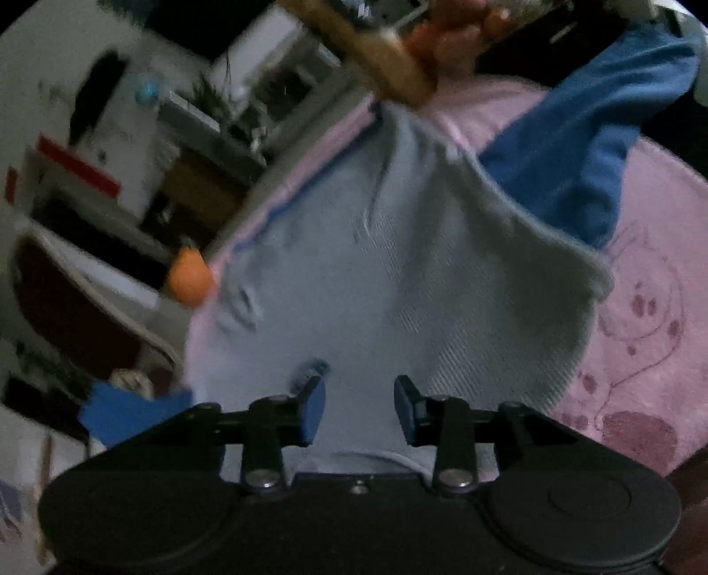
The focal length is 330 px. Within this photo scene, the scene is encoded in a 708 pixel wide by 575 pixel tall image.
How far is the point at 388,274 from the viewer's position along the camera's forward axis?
0.289m

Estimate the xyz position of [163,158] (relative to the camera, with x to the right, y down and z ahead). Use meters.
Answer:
(-1.423, -1.070, 1.884)

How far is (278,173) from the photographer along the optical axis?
2.000m

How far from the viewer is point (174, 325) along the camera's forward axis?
7.967ft

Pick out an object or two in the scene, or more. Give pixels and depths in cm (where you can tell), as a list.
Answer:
- pink cloth (655, 274)
- blue sleeve (589, 133): 17.9 cm
- orange ball (191, 279): 58.2 cm

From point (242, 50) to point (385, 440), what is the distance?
2426mm

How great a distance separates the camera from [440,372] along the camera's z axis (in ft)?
0.697

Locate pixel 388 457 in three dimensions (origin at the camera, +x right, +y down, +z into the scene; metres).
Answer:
(0.019, 0.102, 0.209)

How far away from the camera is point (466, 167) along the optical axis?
0.245 m

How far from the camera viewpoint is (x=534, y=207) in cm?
20.0

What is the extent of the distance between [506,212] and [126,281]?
3.950 metres

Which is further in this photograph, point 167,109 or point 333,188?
point 167,109

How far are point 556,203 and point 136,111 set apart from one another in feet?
8.977

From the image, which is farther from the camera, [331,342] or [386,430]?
[331,342]

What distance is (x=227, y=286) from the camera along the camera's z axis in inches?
20.67

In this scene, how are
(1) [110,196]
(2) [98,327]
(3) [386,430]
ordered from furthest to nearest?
(1) [110,196]
(2) [98,327]
(3) [386,430]

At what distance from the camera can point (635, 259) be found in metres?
0.153

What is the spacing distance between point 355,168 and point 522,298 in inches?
12.30
